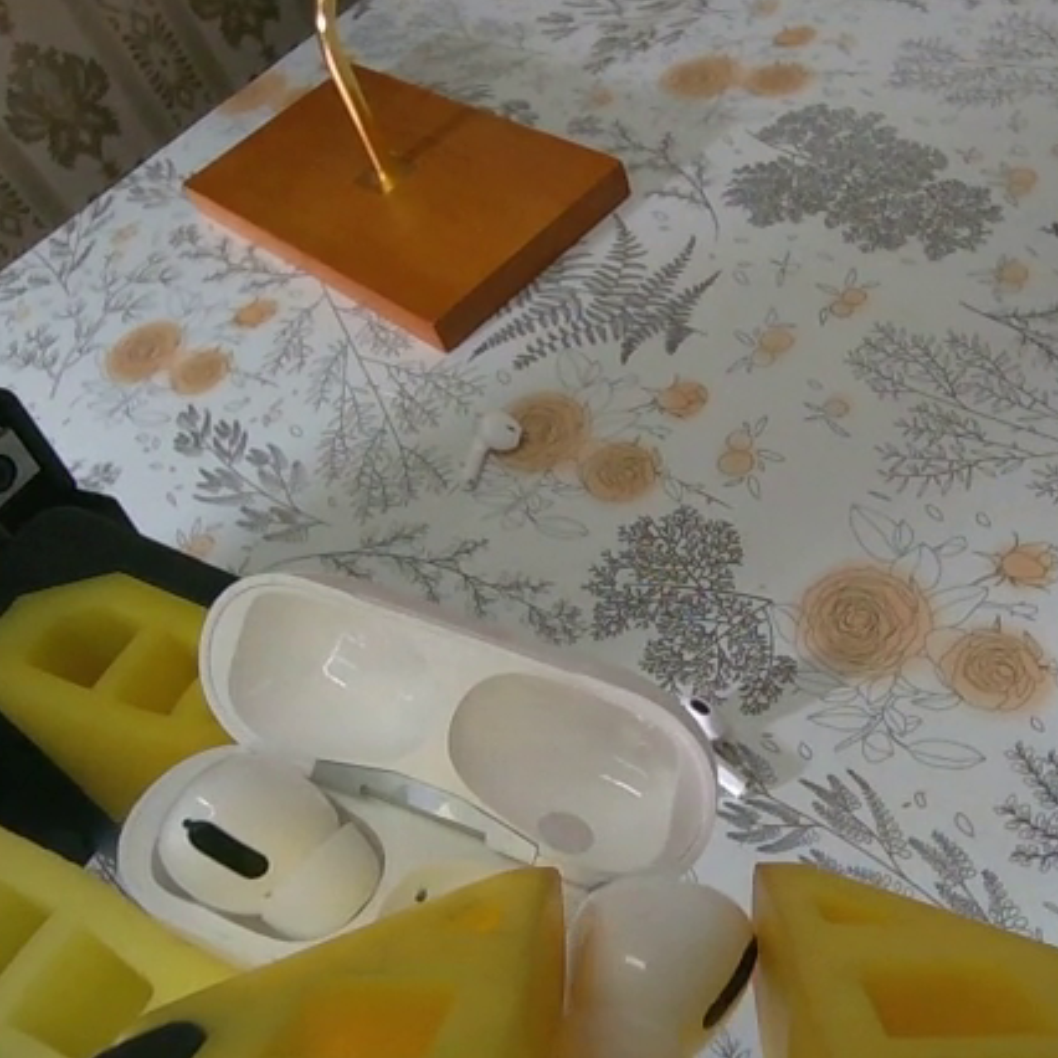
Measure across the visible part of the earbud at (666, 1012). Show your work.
Physical size ≈ 1.4 cm
Endpoints: (567, 1000), (723, 1019)
Size in the image = √((723 − 567)² + (1019 − 1000)²) = 157 px
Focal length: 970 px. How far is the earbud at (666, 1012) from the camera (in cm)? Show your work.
Distance = focal length × physical size / size in the image = 970 × 1.4 / 157 = 8.6 cm
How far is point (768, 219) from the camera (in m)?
0.422
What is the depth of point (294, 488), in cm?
38.5
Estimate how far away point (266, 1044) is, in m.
0.062
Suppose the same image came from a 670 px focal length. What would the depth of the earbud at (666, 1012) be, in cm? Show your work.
Distance = focal length × physical size / size in the image = 670 × 1.4 / 157 = 6.0 cm
